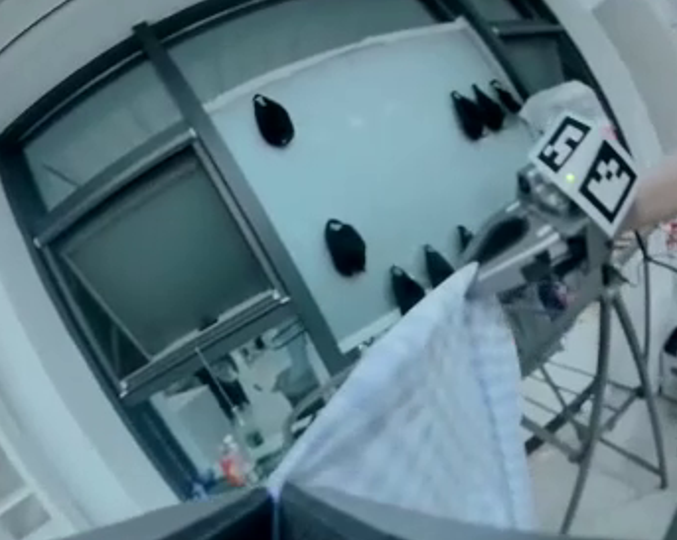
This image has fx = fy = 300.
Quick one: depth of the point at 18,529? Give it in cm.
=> 41.9 cm
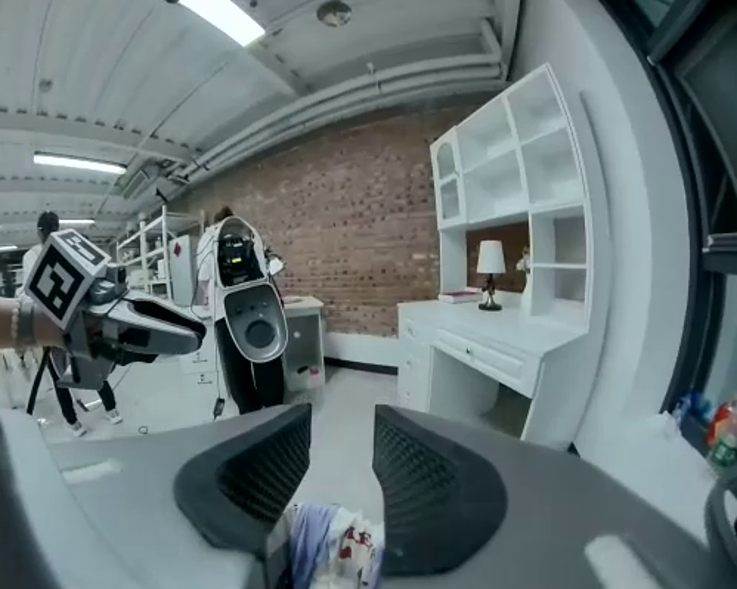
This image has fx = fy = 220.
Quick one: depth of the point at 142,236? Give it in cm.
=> 232.1 cm
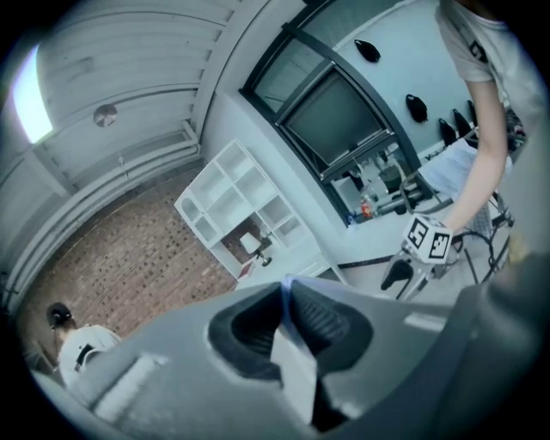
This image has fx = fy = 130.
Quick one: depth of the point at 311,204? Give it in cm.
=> 129.2 cm
